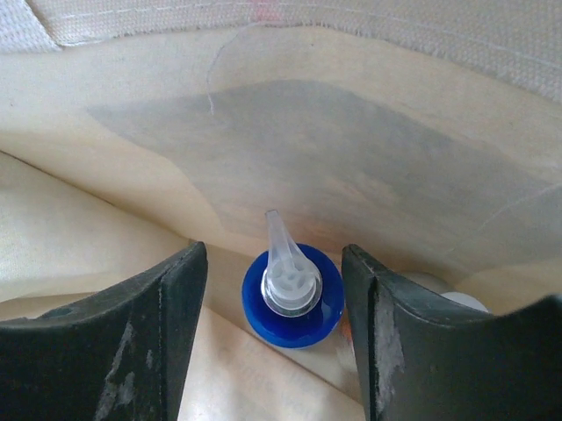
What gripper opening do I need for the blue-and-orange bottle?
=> About 2.0 inches, judging by the image.
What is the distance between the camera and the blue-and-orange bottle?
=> Its depth is about 5.6 inches.
